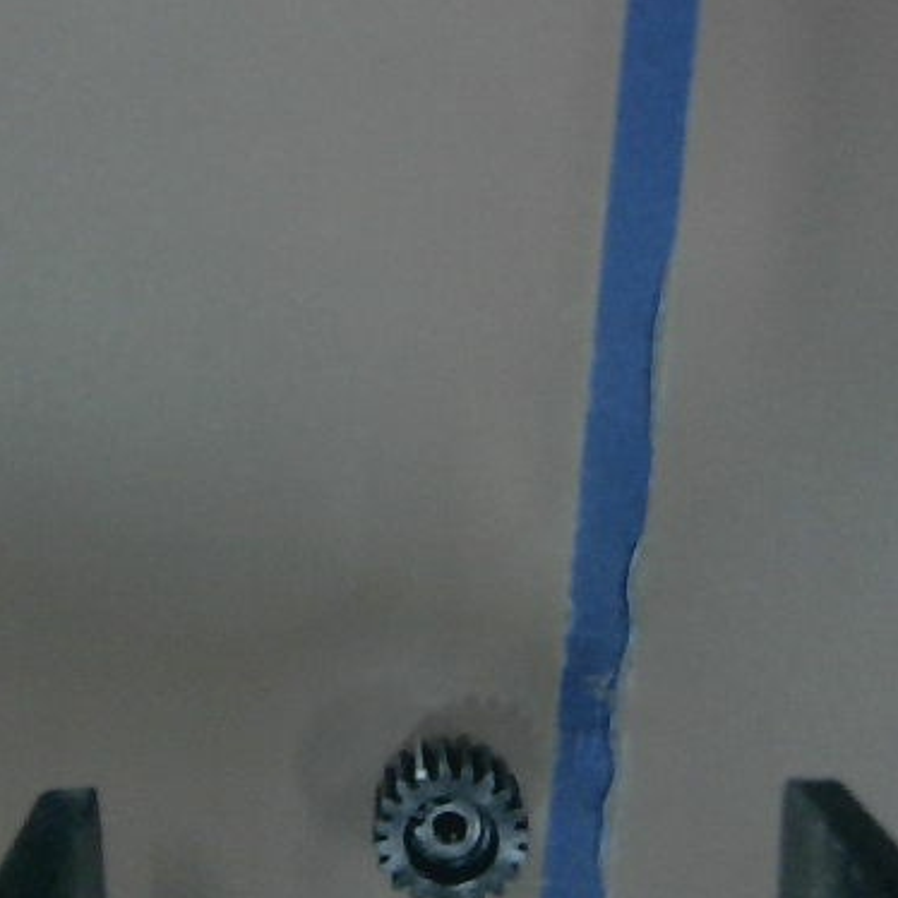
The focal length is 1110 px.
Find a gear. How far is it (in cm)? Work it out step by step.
Pixel: (450, 822)
Edges: (375, 824), (527, 824)
Size in pixels = 527 − 375 = 152 px
Actual size ≈ 2.2 cm
Distance = focal length × actual size / size in pixels = 1110 × 2.2 / 152 = 16.1 cm
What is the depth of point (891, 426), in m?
0.16
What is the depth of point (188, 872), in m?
0.17
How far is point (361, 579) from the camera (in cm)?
16.2
